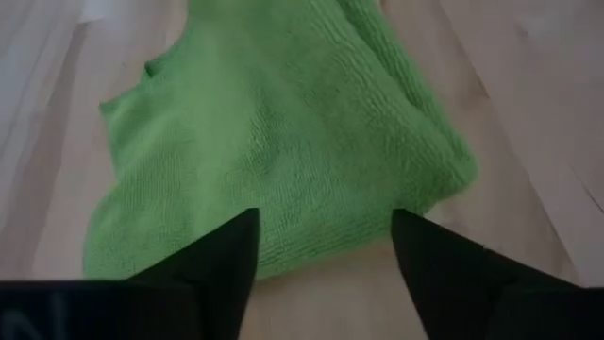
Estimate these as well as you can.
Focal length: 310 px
What vertical jog, in the end effector's frame, puts the fingertips in line with the green cloth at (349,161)? A rough figure will do.
Answer: 16 mm up
Could you tell me how far to the left or right the green cloth is from the fingers? A rough figure will do.
Answer: 9 mm to the right
